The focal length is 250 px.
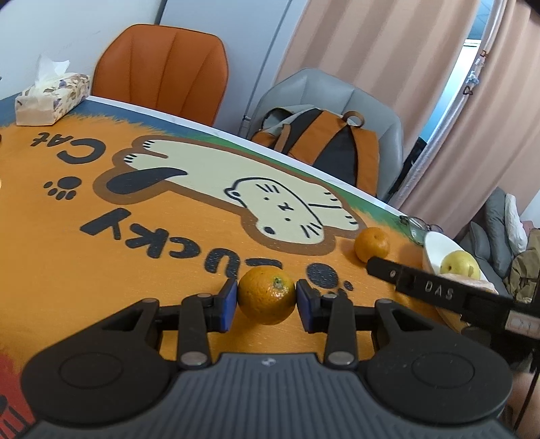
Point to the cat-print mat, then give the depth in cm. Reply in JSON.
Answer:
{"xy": [101, 256], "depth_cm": 16.1}

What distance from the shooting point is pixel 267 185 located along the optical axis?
12.67 inches

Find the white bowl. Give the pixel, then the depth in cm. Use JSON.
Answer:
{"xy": [433, 248], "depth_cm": 32.0}

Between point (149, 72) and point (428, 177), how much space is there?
1.658 m

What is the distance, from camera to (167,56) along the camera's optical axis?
0.692m

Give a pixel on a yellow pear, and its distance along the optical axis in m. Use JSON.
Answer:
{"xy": [460, 266], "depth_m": 0.266}

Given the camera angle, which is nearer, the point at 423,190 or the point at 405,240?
the point at 405,240

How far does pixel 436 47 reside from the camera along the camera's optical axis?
3.009ft

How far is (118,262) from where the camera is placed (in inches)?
6.51

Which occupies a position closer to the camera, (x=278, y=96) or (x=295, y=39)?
(x=278, y=96)

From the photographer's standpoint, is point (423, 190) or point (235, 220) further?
point (423, 190)

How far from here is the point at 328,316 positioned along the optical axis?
10.1 cm

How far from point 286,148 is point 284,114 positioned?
137 millimetres

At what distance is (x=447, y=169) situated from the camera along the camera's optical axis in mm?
1334

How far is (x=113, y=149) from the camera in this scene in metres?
0.263

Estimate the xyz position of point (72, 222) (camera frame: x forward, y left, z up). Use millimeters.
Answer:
(168, 169, 2)

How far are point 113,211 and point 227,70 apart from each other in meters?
0.751

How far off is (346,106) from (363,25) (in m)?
0.773

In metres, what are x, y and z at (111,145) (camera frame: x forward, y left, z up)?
(0.267, 0.202, 0.103)

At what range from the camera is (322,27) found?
1011mm
